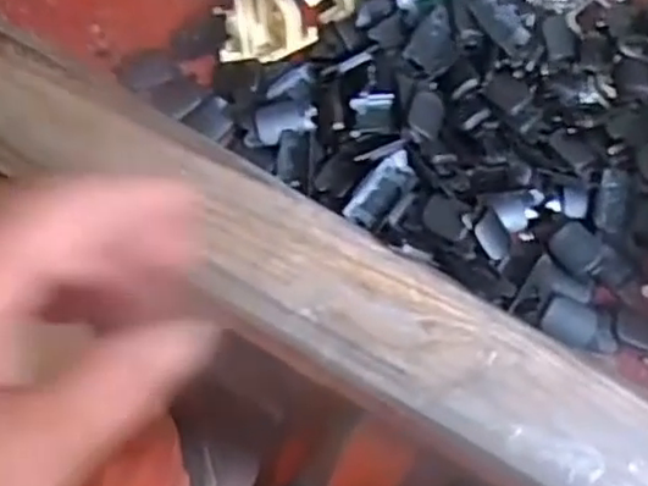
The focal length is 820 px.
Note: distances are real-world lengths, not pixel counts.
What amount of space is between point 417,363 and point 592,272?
68mm

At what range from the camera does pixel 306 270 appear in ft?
0.865

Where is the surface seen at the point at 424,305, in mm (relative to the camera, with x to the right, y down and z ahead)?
(31, 20, 259)

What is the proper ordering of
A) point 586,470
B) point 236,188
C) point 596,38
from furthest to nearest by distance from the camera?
point 596,38
point 236,188
point 586,470

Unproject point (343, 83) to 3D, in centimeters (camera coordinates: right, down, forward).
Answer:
(0.7, -5.7, 29.2)

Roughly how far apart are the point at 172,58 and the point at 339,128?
0.070 m

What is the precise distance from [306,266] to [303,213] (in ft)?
0.059

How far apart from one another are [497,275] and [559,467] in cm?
6.2

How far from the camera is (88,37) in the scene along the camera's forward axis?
30.6 cm

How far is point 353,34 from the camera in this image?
29.4 cm

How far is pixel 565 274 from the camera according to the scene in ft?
0.896

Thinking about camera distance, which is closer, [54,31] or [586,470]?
[586,470]

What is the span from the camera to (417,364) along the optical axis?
25.4 cm

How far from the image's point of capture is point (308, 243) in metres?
0.266

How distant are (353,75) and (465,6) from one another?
0.045m

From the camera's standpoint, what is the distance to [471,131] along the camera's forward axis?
0.913 feet

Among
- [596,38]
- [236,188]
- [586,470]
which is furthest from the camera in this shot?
[596,38]

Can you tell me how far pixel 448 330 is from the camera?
0.257 m

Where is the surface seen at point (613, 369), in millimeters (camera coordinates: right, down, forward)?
(94, 41, 269)

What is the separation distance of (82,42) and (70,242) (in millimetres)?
142

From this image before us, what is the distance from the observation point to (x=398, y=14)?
0.292 metres

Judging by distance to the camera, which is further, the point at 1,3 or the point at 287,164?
the point at 1,3

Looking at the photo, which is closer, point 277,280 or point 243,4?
point 277,280
